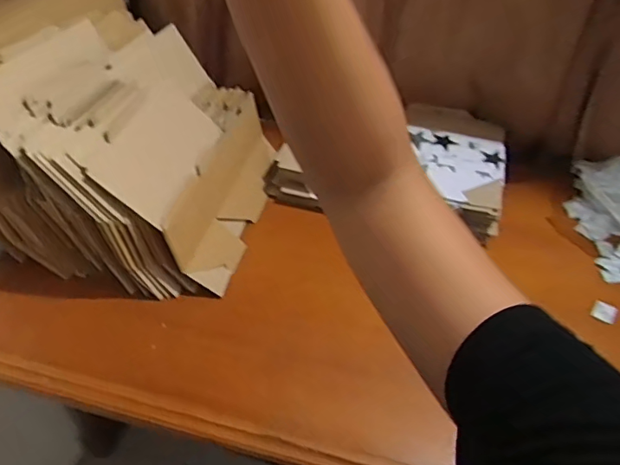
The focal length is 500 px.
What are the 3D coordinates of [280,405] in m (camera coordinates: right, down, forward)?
(-0.046, 0.258, 0.748)

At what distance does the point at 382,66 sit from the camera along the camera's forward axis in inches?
11.09

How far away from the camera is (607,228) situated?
1051 millimetres

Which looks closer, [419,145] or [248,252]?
[248,252]

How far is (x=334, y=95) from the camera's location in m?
0.27

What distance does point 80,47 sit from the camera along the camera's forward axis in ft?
2.68

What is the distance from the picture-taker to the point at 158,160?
0.81 m

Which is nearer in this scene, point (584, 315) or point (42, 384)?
point (42, 384)

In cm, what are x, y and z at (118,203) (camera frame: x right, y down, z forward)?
(-28.6, -4.4, 73.5)

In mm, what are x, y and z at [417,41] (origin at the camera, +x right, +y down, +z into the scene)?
(226, -405, 1081)

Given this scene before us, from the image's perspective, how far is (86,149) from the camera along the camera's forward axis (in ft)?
2.38

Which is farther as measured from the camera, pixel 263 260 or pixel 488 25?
pixel 488 25

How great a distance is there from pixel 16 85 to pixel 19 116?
4.8cm

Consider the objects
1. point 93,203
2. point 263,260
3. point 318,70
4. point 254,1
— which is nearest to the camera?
point 254,1

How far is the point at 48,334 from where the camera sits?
2.603ft

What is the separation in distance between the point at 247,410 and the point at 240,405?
0.040 ft

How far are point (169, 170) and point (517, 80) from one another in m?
0.78

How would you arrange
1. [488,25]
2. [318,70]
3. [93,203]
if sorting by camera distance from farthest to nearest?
[488,25], [93,203], [318,70]

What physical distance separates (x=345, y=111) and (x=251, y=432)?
1.871 feet

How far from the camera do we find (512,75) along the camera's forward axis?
110.5cm

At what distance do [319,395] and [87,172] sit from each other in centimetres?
47.3

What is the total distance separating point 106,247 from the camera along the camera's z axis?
0.79m

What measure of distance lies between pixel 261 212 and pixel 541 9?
0.59 metres
